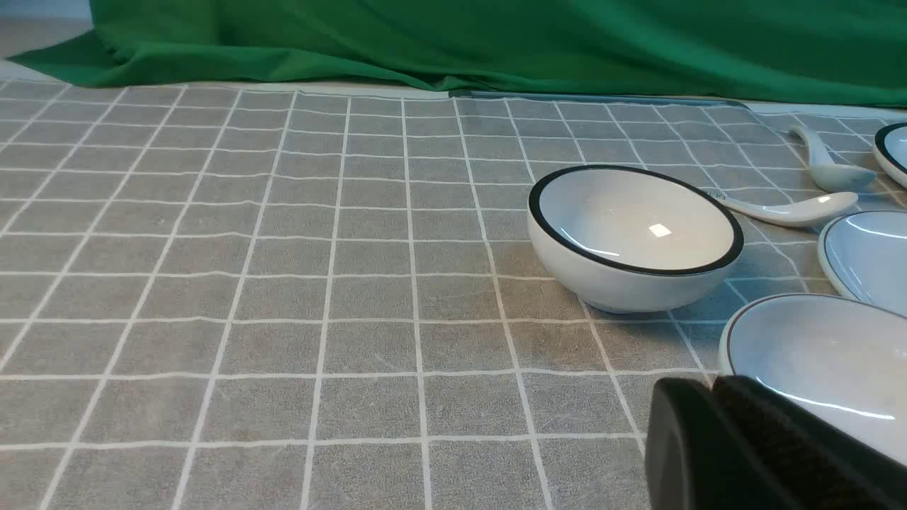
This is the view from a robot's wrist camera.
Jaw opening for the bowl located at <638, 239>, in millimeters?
Looks like 108 millimeters.
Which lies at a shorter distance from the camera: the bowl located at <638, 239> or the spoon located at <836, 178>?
The bowl.
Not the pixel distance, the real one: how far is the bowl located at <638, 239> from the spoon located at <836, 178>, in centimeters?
Somewhere around 24.7 centimeters.
